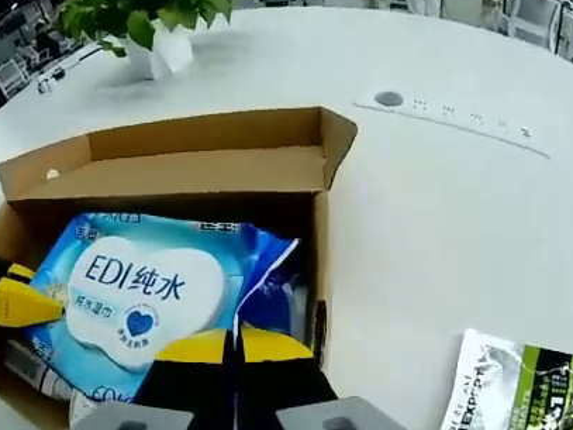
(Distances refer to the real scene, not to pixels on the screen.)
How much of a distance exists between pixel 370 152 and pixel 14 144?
79.3 centimetres

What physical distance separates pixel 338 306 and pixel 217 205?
0.11m

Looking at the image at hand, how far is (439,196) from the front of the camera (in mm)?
257

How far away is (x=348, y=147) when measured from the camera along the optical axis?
0.15 metres

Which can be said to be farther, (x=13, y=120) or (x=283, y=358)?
(x=13, y=120)

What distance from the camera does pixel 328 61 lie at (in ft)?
1.53

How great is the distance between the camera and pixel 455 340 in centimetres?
17.5

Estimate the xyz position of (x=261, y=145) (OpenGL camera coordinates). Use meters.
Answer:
(-0.025, 0.071, -0.299)

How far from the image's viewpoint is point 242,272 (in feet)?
0.46

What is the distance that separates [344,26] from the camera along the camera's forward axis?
1.992 ft

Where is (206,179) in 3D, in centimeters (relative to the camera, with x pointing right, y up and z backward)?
(-5.3, 2.4, -19.2)

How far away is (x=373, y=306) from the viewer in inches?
7.98

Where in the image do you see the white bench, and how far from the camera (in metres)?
(458, 191), 0.259 metres

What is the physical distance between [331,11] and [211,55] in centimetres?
41.8

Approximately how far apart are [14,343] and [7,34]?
22.747 feet

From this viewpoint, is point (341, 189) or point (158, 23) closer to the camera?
point (341, 189)

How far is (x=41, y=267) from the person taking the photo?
0.489 ft

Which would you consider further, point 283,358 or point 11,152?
point 11,152
